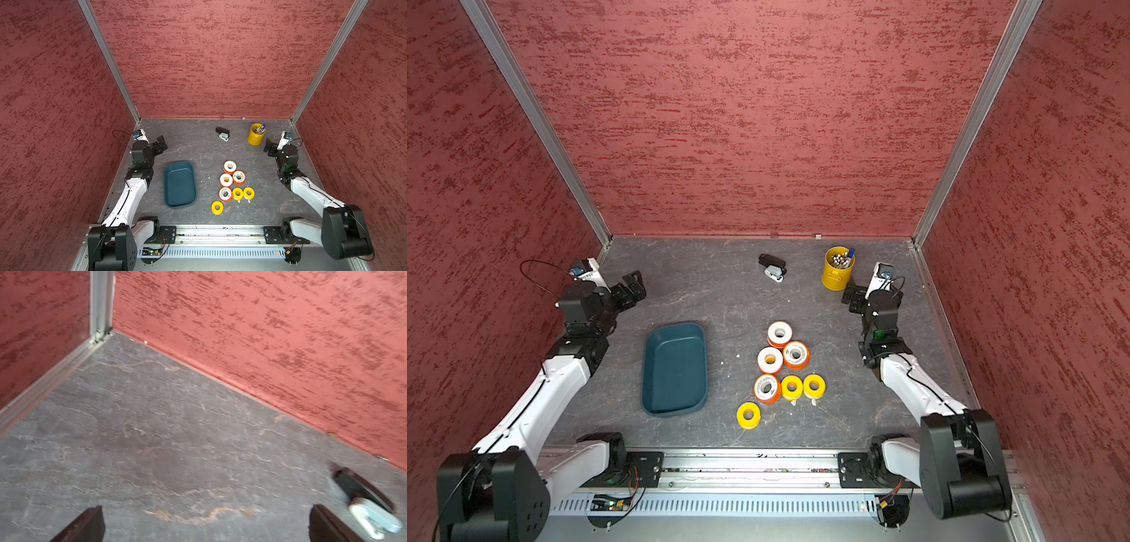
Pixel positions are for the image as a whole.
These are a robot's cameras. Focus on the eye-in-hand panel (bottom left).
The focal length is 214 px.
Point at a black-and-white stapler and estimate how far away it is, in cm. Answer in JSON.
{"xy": [369, 510], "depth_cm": 39.2}
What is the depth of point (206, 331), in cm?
48.2
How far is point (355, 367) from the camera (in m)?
0.456
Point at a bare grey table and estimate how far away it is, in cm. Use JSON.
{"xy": [132, 437], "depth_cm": 34.6}
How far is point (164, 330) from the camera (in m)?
0.503
